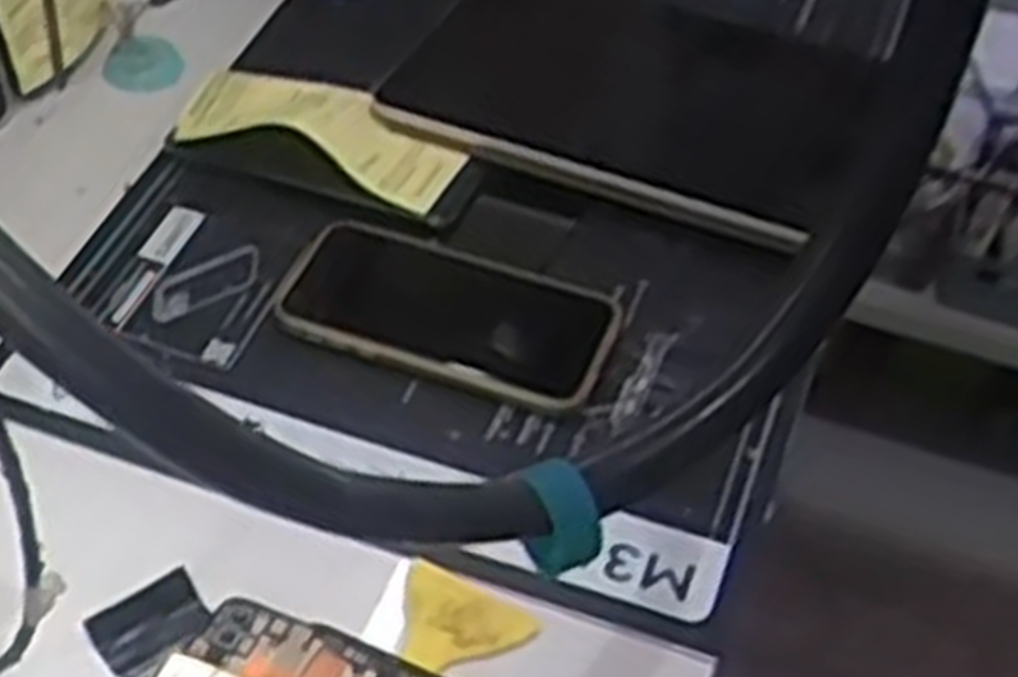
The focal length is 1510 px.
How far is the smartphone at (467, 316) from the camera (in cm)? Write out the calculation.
Edges: (289, 268), (603, 365)
True size across the view: about 14.9 cm
Size in the image = sqrt((603 - 289)^2 + (365 - 268)^2) = 329 px
Depth = focal length * true size / size in the image = 1510 * 14.9 / 329 = 68.4 cm
